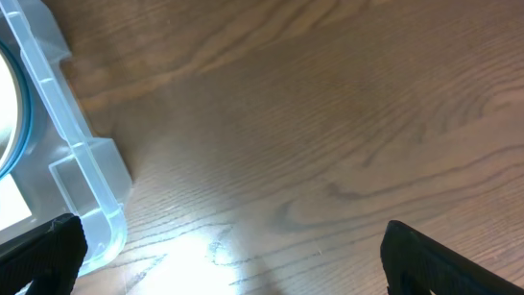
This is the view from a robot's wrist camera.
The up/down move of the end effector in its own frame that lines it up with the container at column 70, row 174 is 0.117 m down.
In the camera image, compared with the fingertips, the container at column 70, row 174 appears higher.
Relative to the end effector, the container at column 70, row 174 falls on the left.
